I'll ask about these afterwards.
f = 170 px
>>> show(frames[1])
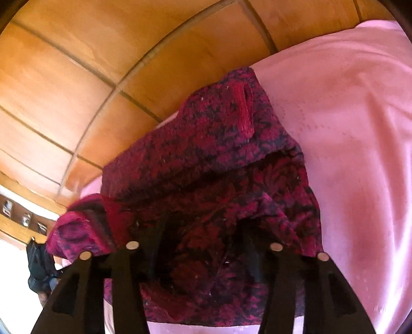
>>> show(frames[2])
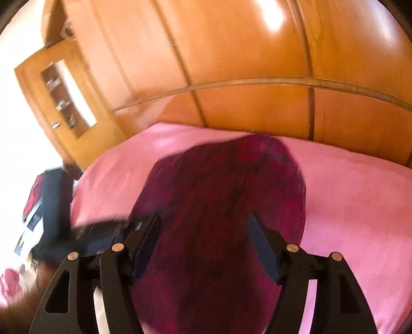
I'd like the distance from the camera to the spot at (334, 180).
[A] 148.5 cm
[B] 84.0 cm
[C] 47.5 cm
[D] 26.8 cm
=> [D]
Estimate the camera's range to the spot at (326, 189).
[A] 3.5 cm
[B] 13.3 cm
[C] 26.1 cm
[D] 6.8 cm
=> [C]
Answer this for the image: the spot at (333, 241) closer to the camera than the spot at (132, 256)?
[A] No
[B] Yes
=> [A]
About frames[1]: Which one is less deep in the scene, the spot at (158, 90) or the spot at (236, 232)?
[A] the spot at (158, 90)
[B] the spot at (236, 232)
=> [B]
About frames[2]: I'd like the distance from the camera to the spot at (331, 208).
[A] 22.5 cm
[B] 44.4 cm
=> [A]
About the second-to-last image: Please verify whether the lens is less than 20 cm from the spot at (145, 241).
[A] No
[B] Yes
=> [B]
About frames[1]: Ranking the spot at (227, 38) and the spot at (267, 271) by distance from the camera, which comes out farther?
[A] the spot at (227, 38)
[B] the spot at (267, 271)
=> [A]
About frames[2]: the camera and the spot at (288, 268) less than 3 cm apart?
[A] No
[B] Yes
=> [A]
